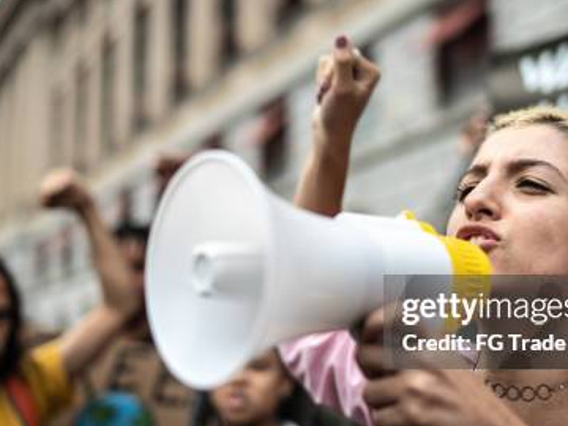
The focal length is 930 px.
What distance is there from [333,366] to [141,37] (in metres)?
21.5

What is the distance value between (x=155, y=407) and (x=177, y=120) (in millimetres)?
15781

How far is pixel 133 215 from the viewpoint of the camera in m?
20.2

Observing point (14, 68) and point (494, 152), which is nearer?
point (494, 152)

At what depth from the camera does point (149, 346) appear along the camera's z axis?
360 centimetres

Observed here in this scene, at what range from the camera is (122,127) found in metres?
22.0

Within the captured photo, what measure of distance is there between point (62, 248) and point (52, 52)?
7.19 m

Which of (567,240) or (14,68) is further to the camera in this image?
(14,68)

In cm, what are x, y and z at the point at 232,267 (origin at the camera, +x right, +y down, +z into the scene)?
(-5, 5, 87)

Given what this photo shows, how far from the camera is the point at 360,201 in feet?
39.9

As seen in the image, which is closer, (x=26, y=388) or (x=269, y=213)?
(x=269, y=213)

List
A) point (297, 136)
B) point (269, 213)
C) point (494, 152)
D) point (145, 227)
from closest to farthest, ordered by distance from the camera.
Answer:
point (269, 213) → point (494, 152) → point (145, 227) → point (297, 136)

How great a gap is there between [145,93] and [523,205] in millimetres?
20678

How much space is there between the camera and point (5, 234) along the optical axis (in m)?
30.3

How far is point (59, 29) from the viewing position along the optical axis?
93.2 feet

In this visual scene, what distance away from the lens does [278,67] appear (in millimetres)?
14778

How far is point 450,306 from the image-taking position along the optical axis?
2.92 feet

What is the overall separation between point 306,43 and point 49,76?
1640cm

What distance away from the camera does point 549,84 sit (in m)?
2.56

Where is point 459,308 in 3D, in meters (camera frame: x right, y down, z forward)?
(0.17, 0.09, 0.91)

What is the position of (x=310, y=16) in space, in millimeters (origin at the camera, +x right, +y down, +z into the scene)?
(390, -2943, 13889)

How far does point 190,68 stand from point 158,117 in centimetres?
160

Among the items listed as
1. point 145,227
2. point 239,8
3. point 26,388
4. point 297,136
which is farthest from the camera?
point 239,8
